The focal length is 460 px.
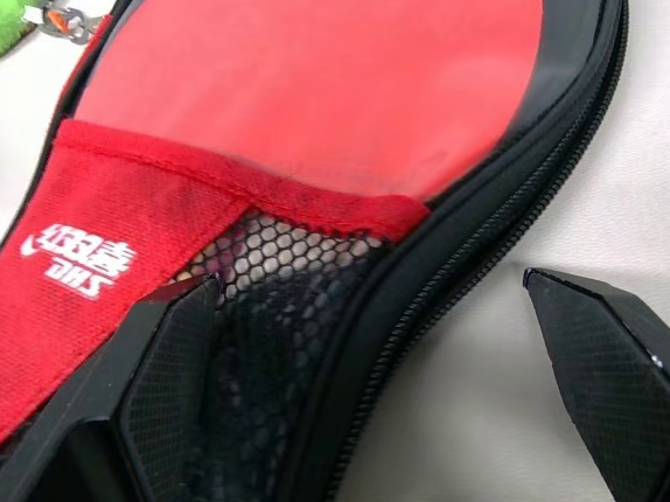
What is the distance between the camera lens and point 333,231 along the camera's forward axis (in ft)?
0.32

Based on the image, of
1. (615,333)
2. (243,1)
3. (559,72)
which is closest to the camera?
(615,333)

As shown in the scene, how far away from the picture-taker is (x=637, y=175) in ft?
0.36

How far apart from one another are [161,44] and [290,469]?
14.0cm

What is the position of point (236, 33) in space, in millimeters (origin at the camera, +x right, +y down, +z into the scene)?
(-31, -69, 143)

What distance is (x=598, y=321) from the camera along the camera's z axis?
0.251 feet

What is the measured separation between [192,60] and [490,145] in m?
0.10

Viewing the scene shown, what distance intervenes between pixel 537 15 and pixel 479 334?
0.252 feet

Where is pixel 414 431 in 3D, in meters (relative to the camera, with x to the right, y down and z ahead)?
(0.018, 0.040, 0.102)

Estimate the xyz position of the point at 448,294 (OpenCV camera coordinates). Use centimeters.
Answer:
(2.3, 0.9, 9.5)

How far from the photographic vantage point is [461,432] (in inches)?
3.92

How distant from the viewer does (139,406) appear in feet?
0.20

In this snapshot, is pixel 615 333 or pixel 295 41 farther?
pixel 295 41

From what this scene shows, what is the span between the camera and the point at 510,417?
0.10 metres

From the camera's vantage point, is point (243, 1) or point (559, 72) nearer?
point (559, 72)

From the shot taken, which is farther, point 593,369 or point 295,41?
point 295,41

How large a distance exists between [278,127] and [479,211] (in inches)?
2.21

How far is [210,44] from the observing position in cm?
14.3

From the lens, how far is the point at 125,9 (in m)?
0.19

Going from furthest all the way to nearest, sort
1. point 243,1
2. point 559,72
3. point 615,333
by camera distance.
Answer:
1. point 243,1
2. point 559,72
3. point 615,333

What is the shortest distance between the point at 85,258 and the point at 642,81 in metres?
0.15

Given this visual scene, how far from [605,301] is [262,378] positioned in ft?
0.21

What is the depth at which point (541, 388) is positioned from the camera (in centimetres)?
10.1
